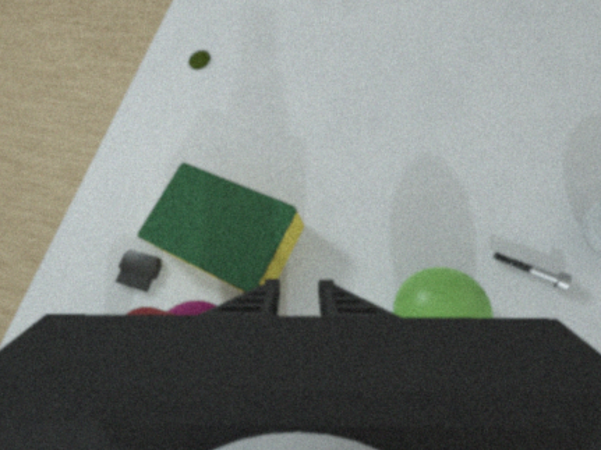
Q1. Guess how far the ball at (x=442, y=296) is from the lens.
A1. 21.6 cm

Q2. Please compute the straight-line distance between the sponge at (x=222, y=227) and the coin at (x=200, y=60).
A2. 20.3 cm

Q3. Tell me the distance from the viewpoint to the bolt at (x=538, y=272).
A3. 25.5 cm

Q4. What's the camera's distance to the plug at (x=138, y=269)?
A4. 31.4 cm

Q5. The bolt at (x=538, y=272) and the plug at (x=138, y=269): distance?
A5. 28.9 cm

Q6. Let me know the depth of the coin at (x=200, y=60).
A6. 39.1 cm

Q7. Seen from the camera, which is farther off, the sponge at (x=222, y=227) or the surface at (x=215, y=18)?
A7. The surface at (x=215, y=18)

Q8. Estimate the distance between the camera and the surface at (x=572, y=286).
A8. 25.6 cm

